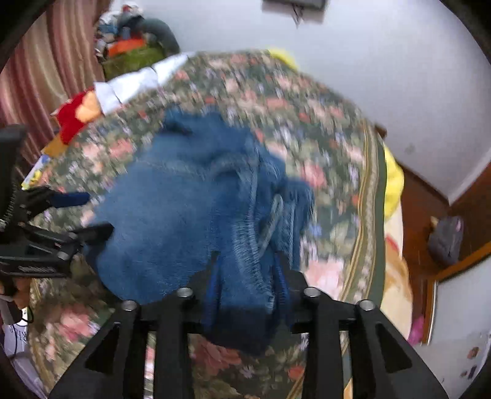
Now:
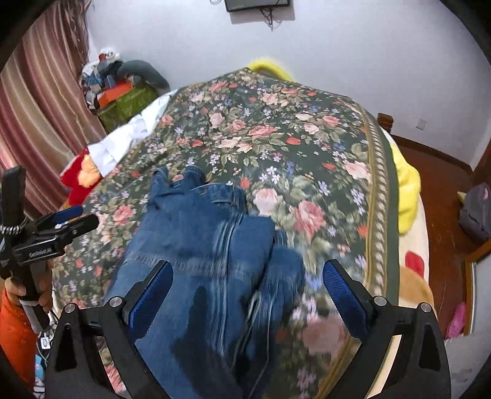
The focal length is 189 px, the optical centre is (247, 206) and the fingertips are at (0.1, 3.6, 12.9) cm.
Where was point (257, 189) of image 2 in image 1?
[269, 141]
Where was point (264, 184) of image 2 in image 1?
[276, 139]
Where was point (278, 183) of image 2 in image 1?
[289, 141]
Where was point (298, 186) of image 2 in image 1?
[305, 147]
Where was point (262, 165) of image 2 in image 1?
[276, 126]
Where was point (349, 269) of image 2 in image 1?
[345, 225]
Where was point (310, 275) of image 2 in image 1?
[311, 221]
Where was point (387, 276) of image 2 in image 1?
[376, 242]
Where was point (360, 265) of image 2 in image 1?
[354, 224]
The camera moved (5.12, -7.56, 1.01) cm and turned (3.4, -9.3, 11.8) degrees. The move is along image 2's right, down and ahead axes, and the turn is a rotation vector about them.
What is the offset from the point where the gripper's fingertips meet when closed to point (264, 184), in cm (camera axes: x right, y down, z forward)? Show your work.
In image 1: (276, 139)
Lens distortion: too large to triangulate
Depth ≈ 30.0 cm
Right of the camera = (x − centre x) × depth ÷ focal length = (264 − 247) × 30.0 ÷ 189 = 2.7 cm
Down from the camera = (y − centre y) × depth ÷ focal length = (184 − 206) × 30.0 ÷ 189 = -3.5 cm
From the fingertips = (right, down, depth) − fingertips = (2.7, -3.5, 30.0) − (0.1, 3.6, 12.9) = (2.6, -7.1, 17.1) cm
Would the fingertips close on that exact spot? no
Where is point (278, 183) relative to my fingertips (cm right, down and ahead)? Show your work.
In image 1: (289, 141)
Lens distortion: too large to triangulate
Depth ≈ 29.7 cm
Right of the camera ≈ 5.0 cm
Down from the camera ≈ -3.8 cm
From the fingertips = (right, down, depth) − fingertips = (5.0, -3.8, 29.7) − (0.1, 3.6, 12.9) = (4.9, -7.4, 16.8) cm
Would the fingertips close on that exact spot? no
